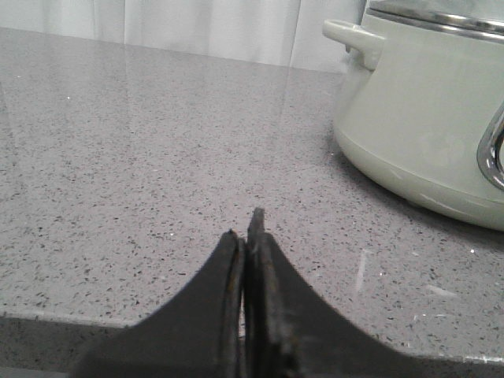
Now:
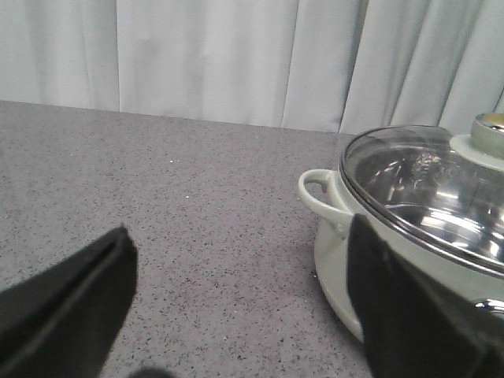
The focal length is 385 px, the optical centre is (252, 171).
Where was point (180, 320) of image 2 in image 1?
[192, 169]
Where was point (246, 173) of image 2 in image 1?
[256, 89]
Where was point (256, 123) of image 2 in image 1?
[264, 61]
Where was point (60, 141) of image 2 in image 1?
[63, 56]
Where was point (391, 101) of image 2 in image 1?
hidden
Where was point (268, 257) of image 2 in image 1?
[282, 139]
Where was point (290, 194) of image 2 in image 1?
[301, 105]
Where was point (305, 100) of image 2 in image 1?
[315, 36]
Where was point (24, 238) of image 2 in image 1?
[24, 108]
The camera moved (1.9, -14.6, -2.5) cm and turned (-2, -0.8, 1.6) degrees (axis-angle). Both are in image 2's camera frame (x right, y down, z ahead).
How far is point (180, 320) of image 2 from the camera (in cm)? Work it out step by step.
In image 1: (192, 169)
Lens distortion: small
With the camera's turn undone = (192, 169) rotated by (2, 0.8, -1.6) degrees = (197, 157)
Shift in y = 157 - 320 = -163 px
Pixels from centre = 157 - 171 = -14 px
Depth = (focal length * move down - pixels from centre * move ahead) / shift = (385 * (-14.6) - (-14) * (-2.5)) / (-163) = (-5621 - 35) / (-163) = -5656 / (-163) = 34.7 cm
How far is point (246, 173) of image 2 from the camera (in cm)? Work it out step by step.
In image 1: (256, 89)
Lens distortion: small
With the camera's turn undone = (256, 89) rotated by (2, 0.8, -1.6) degrees = (259, 75)
Shift in y = 75 - 173 = -98 px
Pixels from centre = 75 - 171 = -96 px
Depth = (focal length * move down - pixels from centre * move ahead) / shift = (385 * (-14.6) - (-96) * (-2.5)) / (-98) = (-5621 - 240) / (-98) = -5861 / (-98) = 59.8 cm
